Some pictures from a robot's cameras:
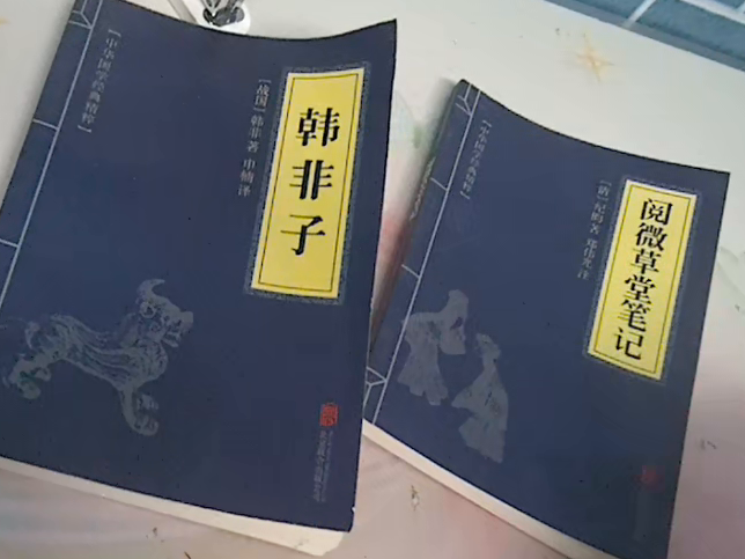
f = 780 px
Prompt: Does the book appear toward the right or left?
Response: left

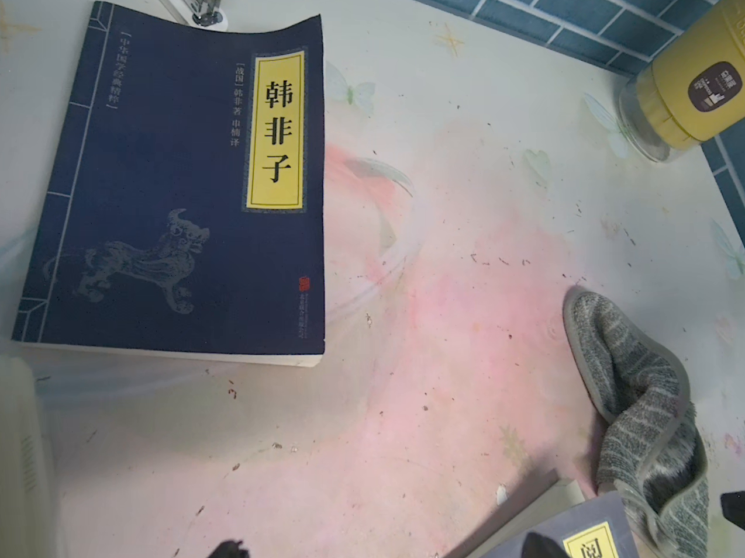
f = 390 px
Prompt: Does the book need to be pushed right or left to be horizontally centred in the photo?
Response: right

